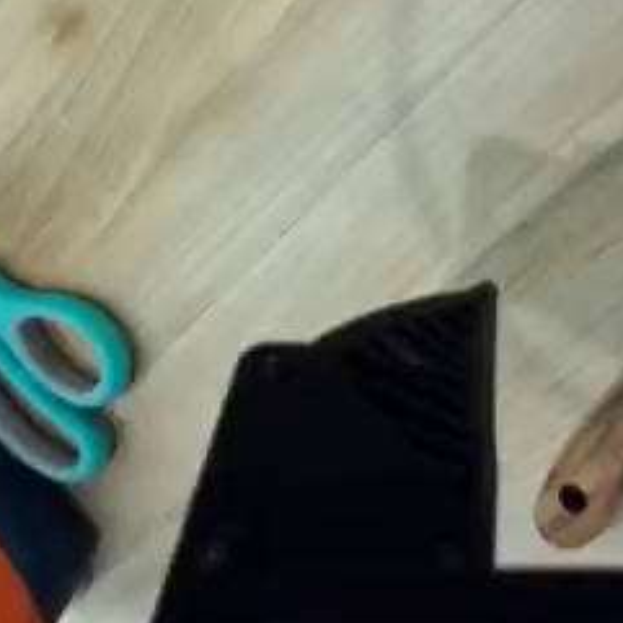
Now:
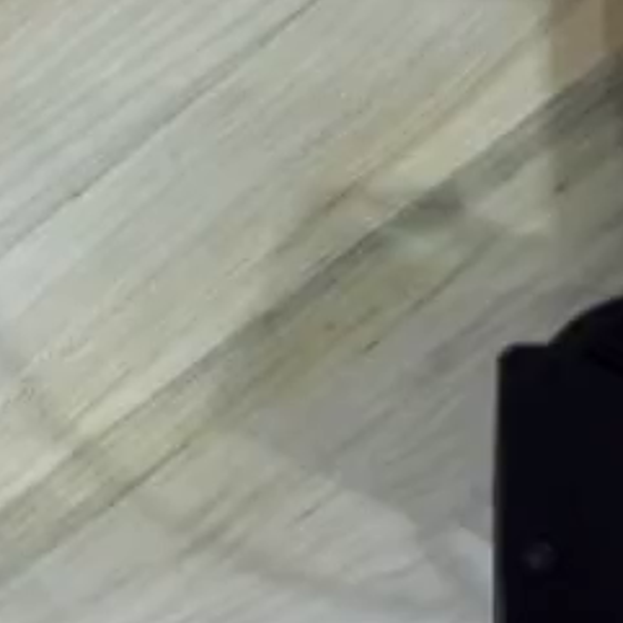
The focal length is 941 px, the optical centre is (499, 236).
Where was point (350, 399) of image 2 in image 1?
[585, 295]
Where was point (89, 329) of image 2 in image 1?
[394, 238]
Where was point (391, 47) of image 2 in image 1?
[607, 7]
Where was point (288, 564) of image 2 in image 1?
[542, 429]
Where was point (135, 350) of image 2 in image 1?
[426, 254]
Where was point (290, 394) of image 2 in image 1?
[539, 290]
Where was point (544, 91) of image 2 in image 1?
out of view
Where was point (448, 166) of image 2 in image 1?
out of view
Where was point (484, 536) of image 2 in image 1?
out of view
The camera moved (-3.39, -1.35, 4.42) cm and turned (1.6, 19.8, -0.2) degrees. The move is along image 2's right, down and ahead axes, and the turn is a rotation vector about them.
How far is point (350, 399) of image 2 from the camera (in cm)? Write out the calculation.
Match in image 1: (585, 295)
Lens distortion: small
Corrected for the turn = (585, 295) rotated by (-1.6, -19.8, 0.2) degrees = (254, 324)
Parallax in x = 254 − 350 = -96 px
Pixels from centre = 254 − 499 = -245 px
Depth = (focal length × move right − pixels from centre × move ahead) ÷ parallax = (941 × (-3.39) − (-245) × 4.42) ÷ (-96) = (-3189.99 − (-1082.9)) ÷ (-96) = -2107.09 ÷ (-96) = 21.9 cm
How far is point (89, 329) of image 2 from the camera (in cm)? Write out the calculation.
Match in image 1: (394, 238)
Lens distortion: small
Corrected for the turn = (394, 238) rotated by (-1.6, -19.8, 0.2) degrees = (36, 265)
Parallax in y = 265 − 329 = -64 px
Pixels from centre = 265 − 236 = 29 px
Depth = (focal length × move down − pixels from centre × move ahead) ÷ parallax = (941 × (-1.35) − 29 × 4.42) ÷ (-64) = (-1270.35 − 128.18) ÷ (-64) = -1398.53 ÷ (-64) = 21.9 cm
